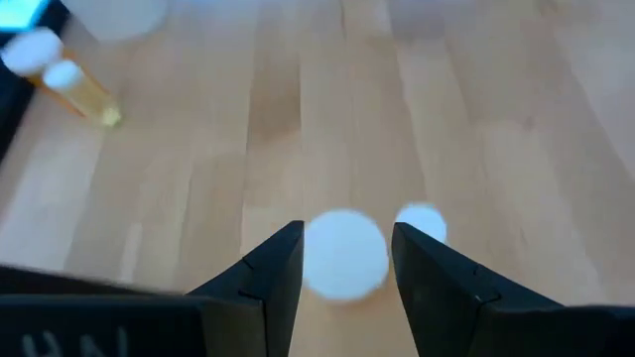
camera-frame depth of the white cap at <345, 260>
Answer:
15.5cm
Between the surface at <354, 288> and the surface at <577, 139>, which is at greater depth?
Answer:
the surface at <577, 139>
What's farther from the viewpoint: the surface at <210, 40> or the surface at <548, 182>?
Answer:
the surface at <210, 40>
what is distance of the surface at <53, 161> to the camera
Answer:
29.6cm
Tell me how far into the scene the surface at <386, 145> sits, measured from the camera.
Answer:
26.0cm
